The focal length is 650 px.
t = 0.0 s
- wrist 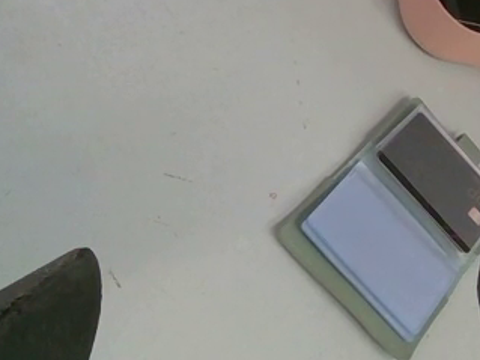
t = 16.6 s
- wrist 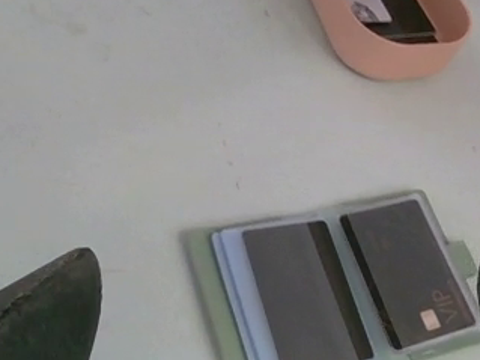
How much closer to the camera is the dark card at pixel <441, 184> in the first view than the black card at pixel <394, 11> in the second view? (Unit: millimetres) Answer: 91 millimetres
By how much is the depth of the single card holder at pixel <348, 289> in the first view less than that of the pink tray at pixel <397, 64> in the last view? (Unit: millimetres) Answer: 82 millimetres
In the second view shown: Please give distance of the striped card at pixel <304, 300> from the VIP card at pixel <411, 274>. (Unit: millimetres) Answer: ~68 millimetres
